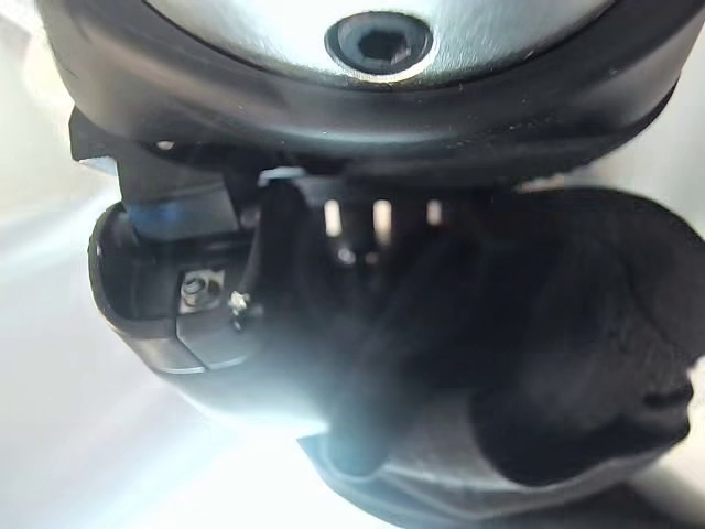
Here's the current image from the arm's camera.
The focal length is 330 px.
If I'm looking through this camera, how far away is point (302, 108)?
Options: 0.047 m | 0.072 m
0.047 m
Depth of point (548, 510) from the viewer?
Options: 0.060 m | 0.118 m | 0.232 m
0.118 m
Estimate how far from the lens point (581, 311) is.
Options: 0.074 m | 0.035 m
0.074 m
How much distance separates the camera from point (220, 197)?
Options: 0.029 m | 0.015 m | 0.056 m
0.056 m
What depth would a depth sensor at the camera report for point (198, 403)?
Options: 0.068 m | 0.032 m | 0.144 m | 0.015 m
0.068 m
